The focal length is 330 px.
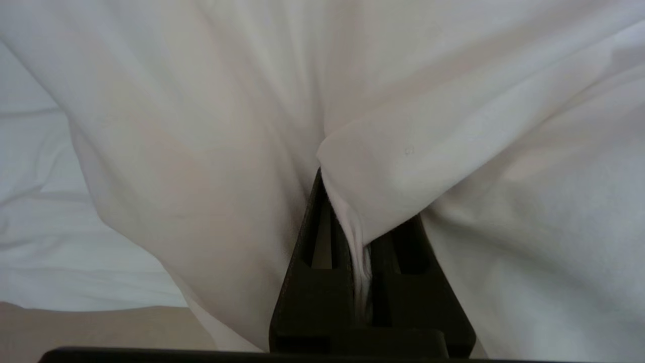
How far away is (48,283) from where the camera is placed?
0.256m

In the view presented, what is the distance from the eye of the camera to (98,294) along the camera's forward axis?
0.259 metres

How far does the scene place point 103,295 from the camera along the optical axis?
0.262 metres

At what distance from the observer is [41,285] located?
10.11 inches
